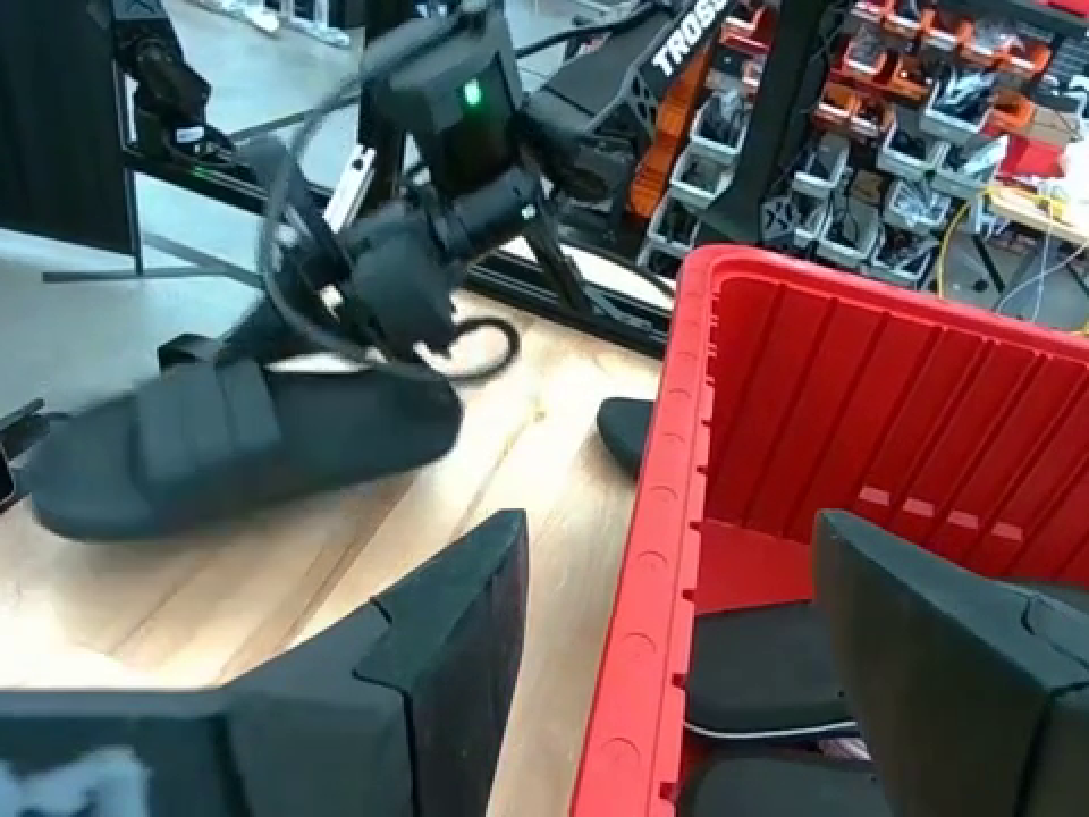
Query: Do you know how wide the dark slide at (234, 439) is, in millimeters?
Result: roughly 84 millimetres
Query: Camera distance of the dark slide at (234, 439), in millimeters?
Result: roughly 399 millimetres
